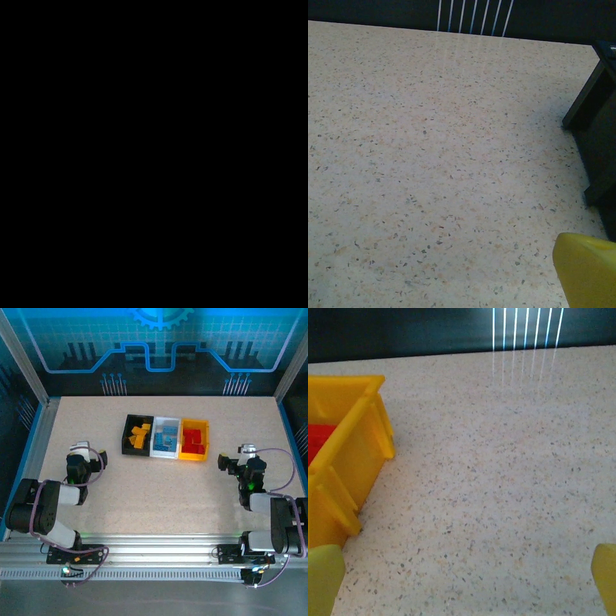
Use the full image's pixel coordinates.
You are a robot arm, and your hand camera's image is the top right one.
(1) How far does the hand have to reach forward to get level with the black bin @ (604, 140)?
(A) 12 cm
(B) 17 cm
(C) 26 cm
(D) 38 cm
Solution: (A)
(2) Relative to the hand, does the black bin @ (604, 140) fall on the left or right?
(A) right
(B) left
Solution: (A)
